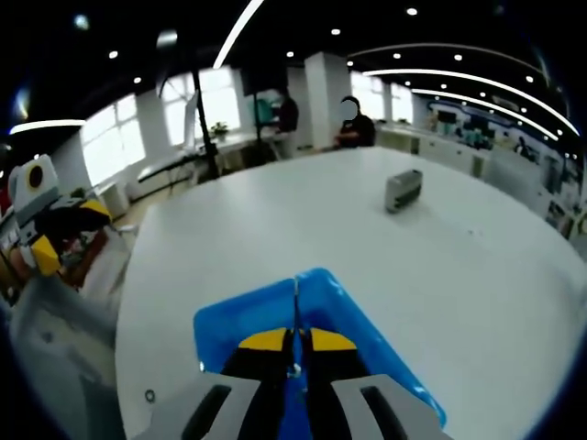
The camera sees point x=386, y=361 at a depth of 9.8 cm.
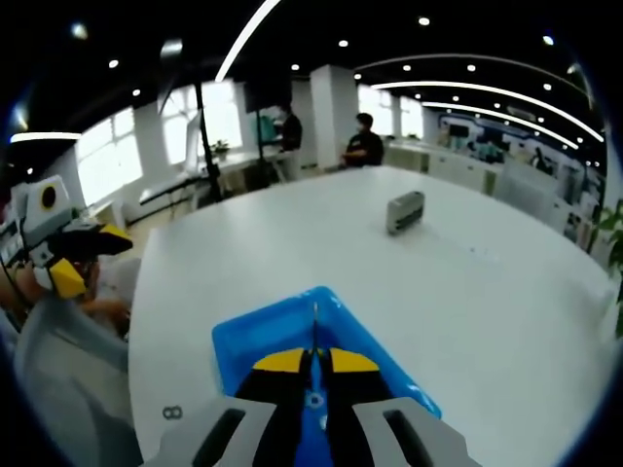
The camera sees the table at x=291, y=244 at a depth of 38.6 cm.
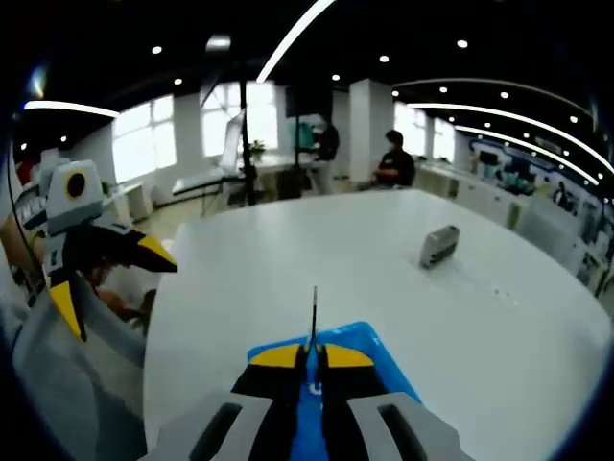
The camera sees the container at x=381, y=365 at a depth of 15.7 cm.
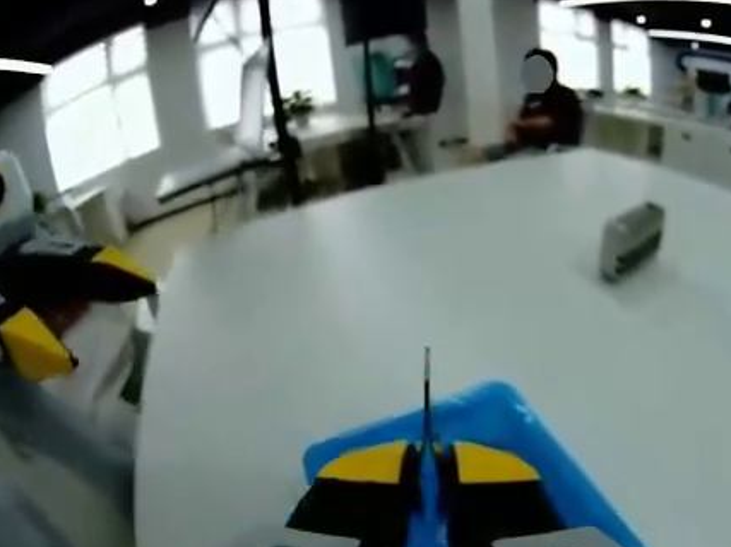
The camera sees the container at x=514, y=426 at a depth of 17.8 cm.
